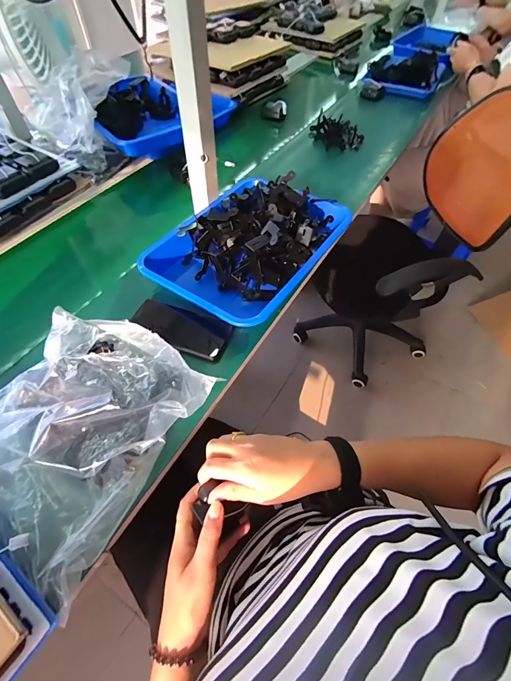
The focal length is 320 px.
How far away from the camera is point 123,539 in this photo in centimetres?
53.4

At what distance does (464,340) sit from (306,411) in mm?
778

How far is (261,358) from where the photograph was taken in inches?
54.48

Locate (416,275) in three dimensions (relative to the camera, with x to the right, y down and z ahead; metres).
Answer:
(0.420, -0.169, 0.839)

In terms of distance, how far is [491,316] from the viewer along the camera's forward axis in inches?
57.12

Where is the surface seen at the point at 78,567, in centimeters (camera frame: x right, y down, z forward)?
(-18.6, 23.9, 33.9)

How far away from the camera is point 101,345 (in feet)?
1.644

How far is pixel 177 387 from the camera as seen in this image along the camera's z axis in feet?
1.511

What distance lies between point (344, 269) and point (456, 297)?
733mm

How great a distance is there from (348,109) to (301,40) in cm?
50.5

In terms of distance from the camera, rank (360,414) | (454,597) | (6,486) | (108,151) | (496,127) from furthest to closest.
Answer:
(360,414)
(496,127)
(108,151)
(6,486)
(454,597)

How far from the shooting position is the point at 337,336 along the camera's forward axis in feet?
4.472

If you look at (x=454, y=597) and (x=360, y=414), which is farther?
(x=360, y=414)

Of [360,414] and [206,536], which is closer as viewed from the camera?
[206,536]

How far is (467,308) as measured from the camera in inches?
58.80

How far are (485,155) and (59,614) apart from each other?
4.377 feet

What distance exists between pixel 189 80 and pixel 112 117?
423 millimetres

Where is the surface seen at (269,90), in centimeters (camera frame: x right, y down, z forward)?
(4.9, -84.5, 109.0)

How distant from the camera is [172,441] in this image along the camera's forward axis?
1.390ft

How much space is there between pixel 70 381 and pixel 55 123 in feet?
2.087

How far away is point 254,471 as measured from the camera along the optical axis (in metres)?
0.338

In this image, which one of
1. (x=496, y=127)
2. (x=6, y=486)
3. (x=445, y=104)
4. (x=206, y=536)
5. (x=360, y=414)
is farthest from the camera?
(x=445, y=104)

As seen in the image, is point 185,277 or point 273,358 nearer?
point 185,277
